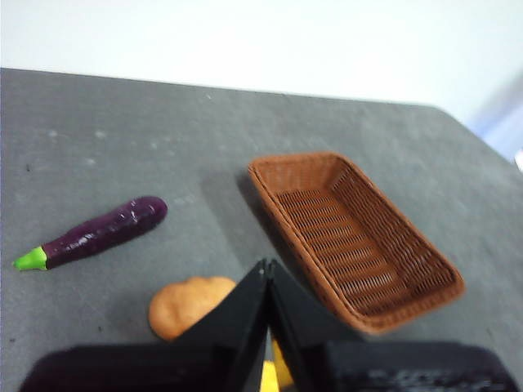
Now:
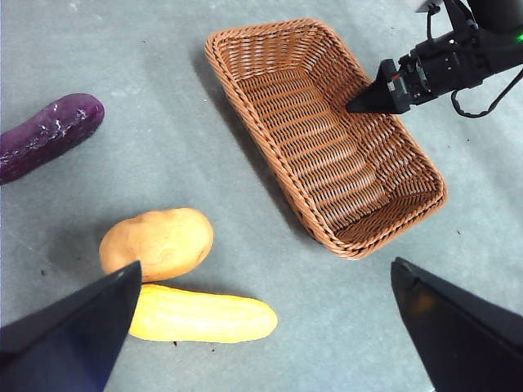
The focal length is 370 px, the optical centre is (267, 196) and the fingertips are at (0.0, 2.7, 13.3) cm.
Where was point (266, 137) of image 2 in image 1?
[298, 235]
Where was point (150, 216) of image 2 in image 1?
[194, 279]
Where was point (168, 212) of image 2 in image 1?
[208, 278]
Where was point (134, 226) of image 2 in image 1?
[180, 286]
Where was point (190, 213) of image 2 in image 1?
[226, 280]
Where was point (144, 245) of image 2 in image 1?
[186, 301]
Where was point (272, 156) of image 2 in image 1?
[302, 249]
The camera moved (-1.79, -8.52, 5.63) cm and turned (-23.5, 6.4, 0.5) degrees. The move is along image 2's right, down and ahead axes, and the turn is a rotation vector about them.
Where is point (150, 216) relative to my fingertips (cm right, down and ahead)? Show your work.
Match in image 1: (194, 279)
Lens distortion: small
Corrected for the turn = (194, 279) rotated by (23.5, -6.4, -0.5) degrees = (150, 126)
Shift in y = 126 - 216 = -90 px
Pixels from centre = 126 - 196 = -70 px
Depth = (focal length * move down - pixels from centre * move ahead) / shift = (370 * (-8.52) - (-70) * 5.63) / (-90) = (-3152.4 - (-394.1)) / (-90) = -2758.3 / (-90) = 30.6 cm
Right of the camera = (x - centre x) * depth / focal length = (150 - 267) * 30.6 / 370 = -9.7 cm
Down from the camera = (y - centre y) * depth / focal length = (216 - 196) * 30.6 / 370 = 1.7 cm
From the fingertips = (right, down, depth) - fingertips = (-9.7, 1.7, 30.6) - (0.0, 2.7, 13.3) = (-9.7, -1.0, 17.3) cm
If I closed now, would that point be between the fingertips? no
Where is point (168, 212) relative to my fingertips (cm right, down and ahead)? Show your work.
Match in image 1: (208, 278)
Lens distortion: small
Corrected for the turn = (208, 278) rotated by (23.5, -6.4, -0.5) degrees = (165, 125)
Shift in y = 125 - 212 = -87 px
Pixels from centre = 125 - 196 = -71 px
Depth = (focal length * move down - pixels from centre * move ahead) / shift = (370 * (-8.52) - (-71) * 5.63) / (-87) = (-3152.4 - (-399.73)) / (-87) = -2752.67 / (-87) = 31.6 cm
Right of the camera = (x - centre x) * depth / focal length = (168 - 267) * 31.6 / 370 = -8.5 cm
Down from the camera = (y - centre y) * depth / focal length = (212 - 196) * 31.6 / 370 = 1.4 cm
From the fingertips = (right, down, depth) - fingertips = (-8.5, 1.4, 31.6) - (0.0, 2.7, 13.3) = (-8.5, -1.3, 18.3) cm
If I closed now, would that point be between the fingertips? no
